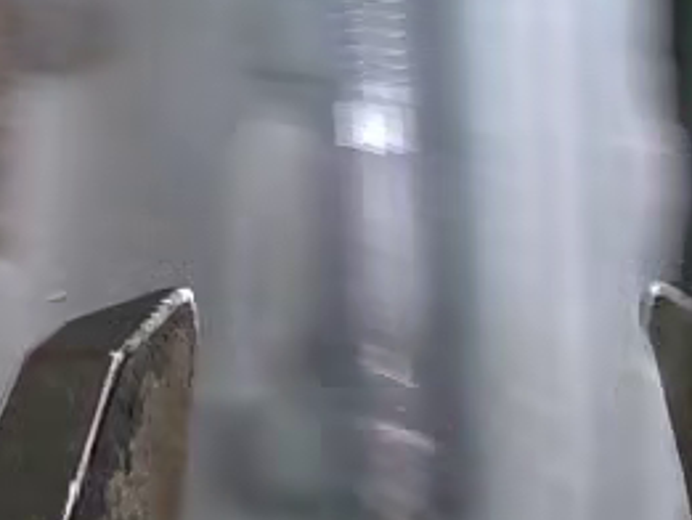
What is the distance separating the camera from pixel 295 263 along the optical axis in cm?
12.6

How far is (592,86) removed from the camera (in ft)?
0.401

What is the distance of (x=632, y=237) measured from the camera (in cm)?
12.1

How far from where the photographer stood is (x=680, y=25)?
0.418 feet

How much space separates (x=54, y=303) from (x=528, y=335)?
53mm

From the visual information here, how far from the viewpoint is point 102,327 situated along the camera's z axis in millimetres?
102

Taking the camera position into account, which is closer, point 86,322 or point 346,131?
point 86,322

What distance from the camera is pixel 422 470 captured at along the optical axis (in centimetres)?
12.1

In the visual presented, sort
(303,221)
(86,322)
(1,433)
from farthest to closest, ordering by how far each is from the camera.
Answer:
(303,221) → (86,322) → (1,433)

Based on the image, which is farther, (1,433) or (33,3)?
(33,3)

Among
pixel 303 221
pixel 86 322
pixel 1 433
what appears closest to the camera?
pixel 1 433

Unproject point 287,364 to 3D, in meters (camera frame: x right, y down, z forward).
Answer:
(-0.007, 0.012, 0.124)

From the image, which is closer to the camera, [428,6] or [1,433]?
[1,433]

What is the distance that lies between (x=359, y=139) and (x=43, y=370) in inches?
2.04

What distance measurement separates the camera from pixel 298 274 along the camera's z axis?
12.6 centimetres

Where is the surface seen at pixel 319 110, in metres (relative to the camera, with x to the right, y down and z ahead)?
(-0.003, -0.019, 0.128)

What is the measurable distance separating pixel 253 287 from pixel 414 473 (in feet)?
0.095

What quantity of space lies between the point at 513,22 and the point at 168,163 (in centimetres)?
4.4

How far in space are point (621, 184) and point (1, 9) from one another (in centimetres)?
7.4

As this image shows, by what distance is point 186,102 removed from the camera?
0.127 metres

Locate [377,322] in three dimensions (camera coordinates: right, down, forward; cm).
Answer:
(0.4, 0.7, 12.5)

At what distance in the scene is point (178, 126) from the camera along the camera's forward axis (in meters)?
0.126
